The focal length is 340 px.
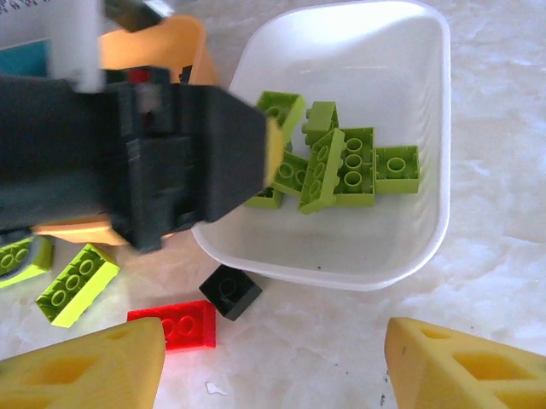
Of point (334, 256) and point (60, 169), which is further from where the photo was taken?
point (334, 256)

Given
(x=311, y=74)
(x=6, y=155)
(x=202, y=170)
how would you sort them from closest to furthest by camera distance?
(x=6, y=155)
(x=202, y=170)
(x=311, y=74)

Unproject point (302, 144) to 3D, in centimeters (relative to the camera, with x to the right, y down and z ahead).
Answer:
(2.7, -5.8, 30.8)

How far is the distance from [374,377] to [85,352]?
0.193 m

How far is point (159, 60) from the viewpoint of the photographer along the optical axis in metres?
0.390

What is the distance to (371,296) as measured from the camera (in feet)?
0.774

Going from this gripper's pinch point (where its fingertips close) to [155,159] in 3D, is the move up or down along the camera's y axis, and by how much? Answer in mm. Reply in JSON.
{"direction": "up", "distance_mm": 52}

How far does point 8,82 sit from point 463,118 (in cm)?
30.5

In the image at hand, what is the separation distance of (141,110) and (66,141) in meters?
0.028

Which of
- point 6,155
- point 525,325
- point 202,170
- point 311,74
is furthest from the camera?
point 311,74

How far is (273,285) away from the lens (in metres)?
0.258

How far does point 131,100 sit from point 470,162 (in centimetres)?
25.4

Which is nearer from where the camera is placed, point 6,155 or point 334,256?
point 6,155

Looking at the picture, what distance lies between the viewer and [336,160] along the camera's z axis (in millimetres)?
246

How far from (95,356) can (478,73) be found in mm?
355

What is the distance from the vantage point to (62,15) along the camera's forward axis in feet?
0.400

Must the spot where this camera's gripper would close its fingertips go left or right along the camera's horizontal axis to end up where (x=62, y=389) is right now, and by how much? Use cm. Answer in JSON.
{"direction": "left", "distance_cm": 3.7}

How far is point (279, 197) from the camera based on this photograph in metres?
0.277

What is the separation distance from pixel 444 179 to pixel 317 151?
112 millimetres

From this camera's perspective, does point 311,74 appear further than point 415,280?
Yes

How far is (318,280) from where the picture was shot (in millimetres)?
185

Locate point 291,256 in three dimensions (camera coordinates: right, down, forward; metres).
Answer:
(0.014, 0.038, 0.262)

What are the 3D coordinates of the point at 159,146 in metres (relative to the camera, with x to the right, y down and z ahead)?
(-0.039, -0.021, 0.116)

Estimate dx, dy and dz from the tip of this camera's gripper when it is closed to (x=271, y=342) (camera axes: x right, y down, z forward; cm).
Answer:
(-0.2, 6.1, 14.5)

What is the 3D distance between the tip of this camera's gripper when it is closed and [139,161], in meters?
0.070

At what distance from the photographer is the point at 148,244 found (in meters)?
0.121

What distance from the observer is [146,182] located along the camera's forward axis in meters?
0.115
